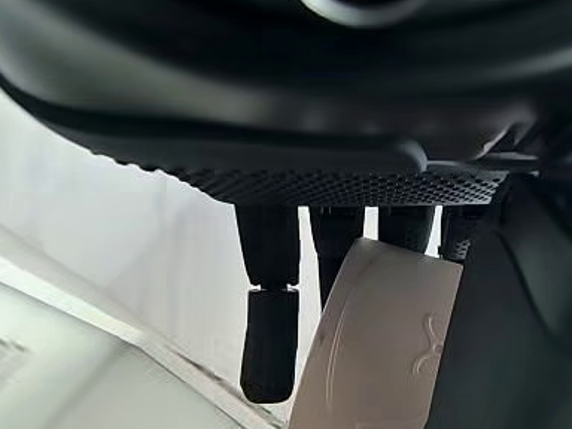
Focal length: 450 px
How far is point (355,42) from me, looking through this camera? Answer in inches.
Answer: 2
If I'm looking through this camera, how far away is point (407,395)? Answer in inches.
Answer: 4
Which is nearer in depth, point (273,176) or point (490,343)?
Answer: point (490,343)
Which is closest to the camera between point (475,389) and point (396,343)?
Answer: point (475,389)
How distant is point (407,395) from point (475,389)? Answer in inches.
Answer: 2
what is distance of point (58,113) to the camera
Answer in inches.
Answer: 3
